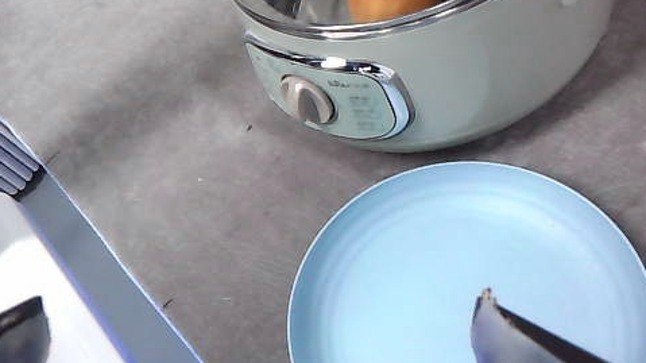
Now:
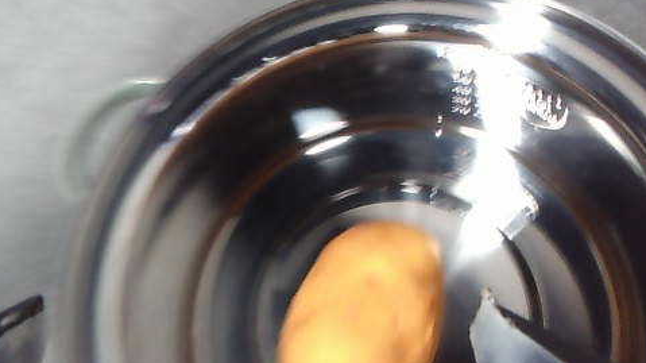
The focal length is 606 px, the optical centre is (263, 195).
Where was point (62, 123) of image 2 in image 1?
out of view
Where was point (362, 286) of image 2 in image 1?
out of view
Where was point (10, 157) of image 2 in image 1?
out of view
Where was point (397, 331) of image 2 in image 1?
out of view
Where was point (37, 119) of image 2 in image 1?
out of view
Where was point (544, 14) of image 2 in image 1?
out of view
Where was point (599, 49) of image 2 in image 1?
out of view
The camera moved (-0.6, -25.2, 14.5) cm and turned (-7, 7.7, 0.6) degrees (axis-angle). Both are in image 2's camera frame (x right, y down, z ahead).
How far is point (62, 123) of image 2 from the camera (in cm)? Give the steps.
Same point in image 1: out of view, so can't triangulate
Depth ≈ 44.2 cm
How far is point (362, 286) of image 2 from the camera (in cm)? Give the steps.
Same point in image 1: out of view, so can't triangulate
Depth ≈ 23.2 cm
